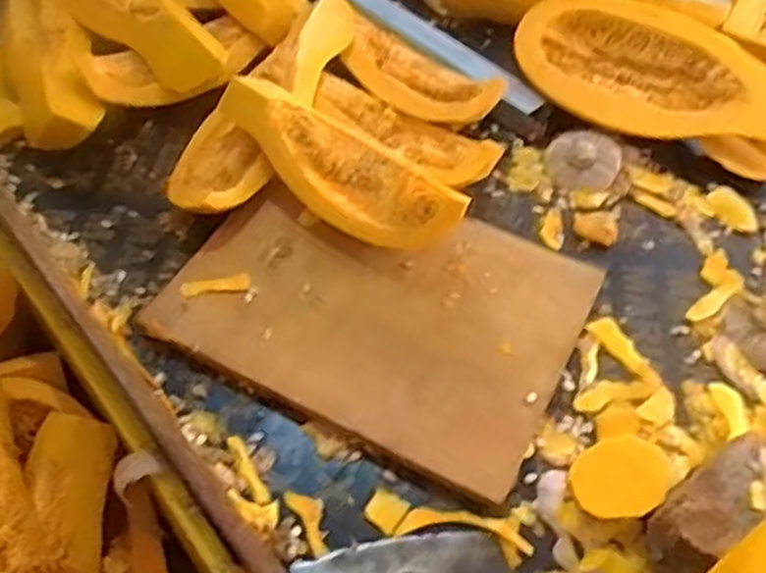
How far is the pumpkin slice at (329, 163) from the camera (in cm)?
80.3
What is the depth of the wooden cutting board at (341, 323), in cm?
75.2
